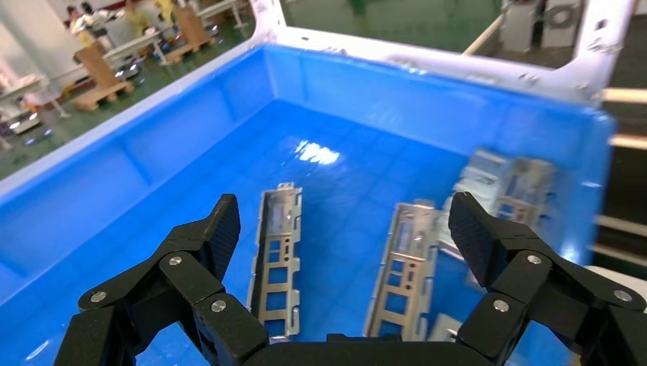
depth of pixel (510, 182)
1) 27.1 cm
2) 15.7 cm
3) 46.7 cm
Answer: 1
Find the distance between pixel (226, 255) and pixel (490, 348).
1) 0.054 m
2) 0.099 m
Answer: 2
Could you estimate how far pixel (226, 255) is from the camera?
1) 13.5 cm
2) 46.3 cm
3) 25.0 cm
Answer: 1
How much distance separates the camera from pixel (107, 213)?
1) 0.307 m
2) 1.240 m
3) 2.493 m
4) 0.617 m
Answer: 1
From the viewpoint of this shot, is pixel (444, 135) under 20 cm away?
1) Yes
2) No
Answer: 2
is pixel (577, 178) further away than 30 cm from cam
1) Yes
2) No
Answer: 2
